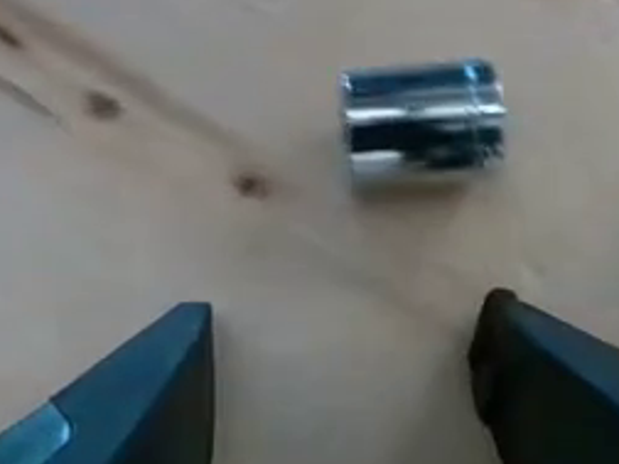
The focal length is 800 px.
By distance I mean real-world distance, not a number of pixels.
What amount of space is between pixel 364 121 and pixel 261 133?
1.7cm

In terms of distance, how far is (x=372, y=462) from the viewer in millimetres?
103

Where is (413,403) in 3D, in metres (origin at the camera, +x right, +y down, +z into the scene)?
(0.013, 0.022, 0.105)

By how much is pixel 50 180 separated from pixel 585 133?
7.7cm

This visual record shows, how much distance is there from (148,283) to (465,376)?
0.145ft

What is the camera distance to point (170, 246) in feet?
0.361

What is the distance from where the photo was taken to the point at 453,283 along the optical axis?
109mm

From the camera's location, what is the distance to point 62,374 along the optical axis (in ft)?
0.347

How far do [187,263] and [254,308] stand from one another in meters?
0.011

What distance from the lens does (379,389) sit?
4.14 inches

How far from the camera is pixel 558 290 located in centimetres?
10.8

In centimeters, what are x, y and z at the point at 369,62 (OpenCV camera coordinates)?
(0.9, -2.5, 11.7)

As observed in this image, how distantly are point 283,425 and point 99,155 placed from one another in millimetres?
46

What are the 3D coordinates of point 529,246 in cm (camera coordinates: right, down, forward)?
(3.0, 0.2, 11.0)

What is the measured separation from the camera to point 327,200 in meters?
0.112

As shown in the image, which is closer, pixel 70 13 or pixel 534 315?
pixel 534 315

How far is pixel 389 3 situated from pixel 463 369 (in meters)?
0.055

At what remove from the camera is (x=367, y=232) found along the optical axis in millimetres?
110

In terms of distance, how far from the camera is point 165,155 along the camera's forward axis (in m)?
0.113
